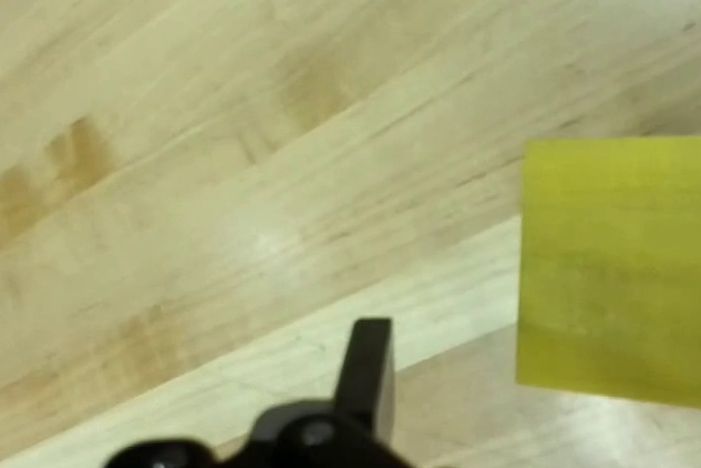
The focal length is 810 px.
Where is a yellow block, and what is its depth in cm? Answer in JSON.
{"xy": [662, 215], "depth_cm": 15.3}
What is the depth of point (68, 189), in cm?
31.5
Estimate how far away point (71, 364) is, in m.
0.312
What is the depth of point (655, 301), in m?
0.153
